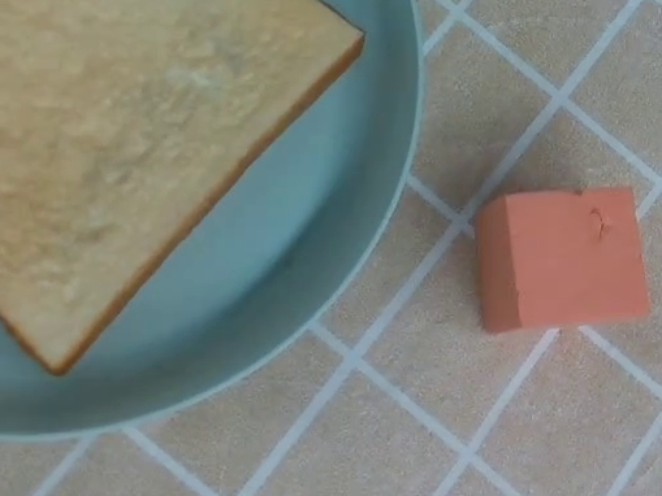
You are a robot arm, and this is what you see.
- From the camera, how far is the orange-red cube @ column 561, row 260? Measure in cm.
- 30.2 cm
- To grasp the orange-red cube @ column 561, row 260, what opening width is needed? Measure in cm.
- 4.5 cm
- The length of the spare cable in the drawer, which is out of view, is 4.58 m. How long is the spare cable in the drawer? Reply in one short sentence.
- The spare cable is 4.58 m long.
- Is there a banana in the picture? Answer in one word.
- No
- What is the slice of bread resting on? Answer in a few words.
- A blue-green plate
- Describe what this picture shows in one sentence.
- A slice of bread lies on a blue-green plate beside an orange-pink block on a beige surface with a pattern of white lines.
